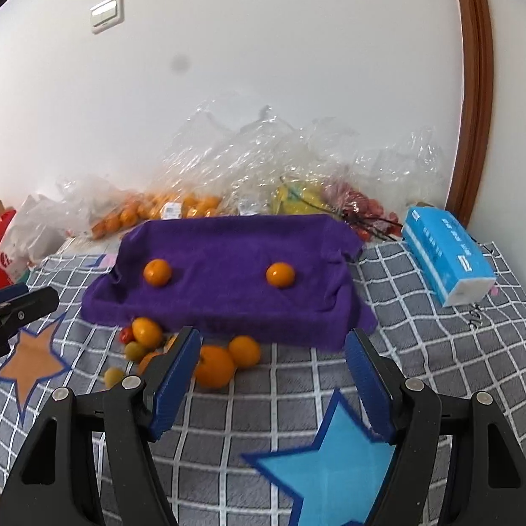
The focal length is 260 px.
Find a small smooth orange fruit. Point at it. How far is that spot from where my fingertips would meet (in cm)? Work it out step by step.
Where the fingertips would meet: pixel (274, 337), depth ≈ 12.9 cm
Small smooth orange fruit: pixel (280, 275), depth ≈ 32.8 cm
Ahead = object depth − fingertip depth = 32.8 − 12.9 = 19.9 cm
Right of the fingertips ≈ 0.9 cm
Down from the fingertips ≈ -2.4 cm
Total distance = √(ahead² + right² + down²) = √(19.9² + 0.9² + (-2.4)²) = 20.1 cm
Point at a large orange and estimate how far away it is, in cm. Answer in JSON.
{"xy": [214, 370], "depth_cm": 22.6}
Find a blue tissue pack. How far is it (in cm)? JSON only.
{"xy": [458, 273], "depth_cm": 25.9}
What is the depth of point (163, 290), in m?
0.348
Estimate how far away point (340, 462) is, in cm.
17.0
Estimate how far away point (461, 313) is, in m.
0.279
